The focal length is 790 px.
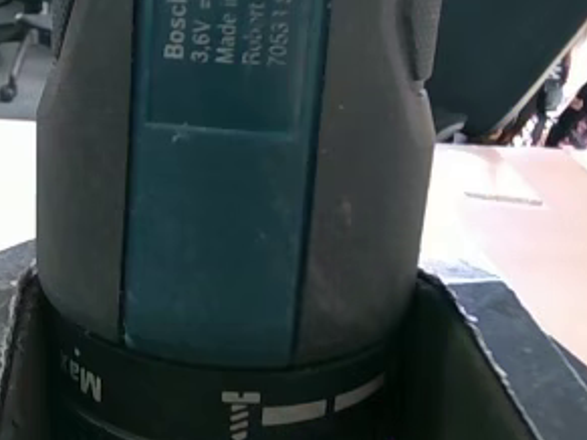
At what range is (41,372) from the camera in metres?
0.073

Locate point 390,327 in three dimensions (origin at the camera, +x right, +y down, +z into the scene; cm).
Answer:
(0.9, 1.0, 7.7)

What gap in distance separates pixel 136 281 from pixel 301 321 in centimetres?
1.5

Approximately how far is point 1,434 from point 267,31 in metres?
0.037

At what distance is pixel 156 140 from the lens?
6.4cm

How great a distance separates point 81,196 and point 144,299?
0.41 inches

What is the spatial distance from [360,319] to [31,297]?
1.20 inches

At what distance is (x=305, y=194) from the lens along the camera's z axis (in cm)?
6.6

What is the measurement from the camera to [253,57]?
62 millimetres

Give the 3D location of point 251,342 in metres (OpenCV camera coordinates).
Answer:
(-0.004, 0.010, 0.069)

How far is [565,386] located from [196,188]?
34 mm

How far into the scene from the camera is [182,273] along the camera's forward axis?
0.067 metres

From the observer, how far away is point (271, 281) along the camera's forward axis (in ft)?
0.222

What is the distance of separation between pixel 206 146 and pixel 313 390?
24 millimetres

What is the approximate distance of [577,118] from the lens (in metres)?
1.377

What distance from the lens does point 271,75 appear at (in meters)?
0.063

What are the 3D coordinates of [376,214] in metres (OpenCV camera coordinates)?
(0.007, -0.001, 0.070)

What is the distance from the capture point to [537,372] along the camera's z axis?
69 mm
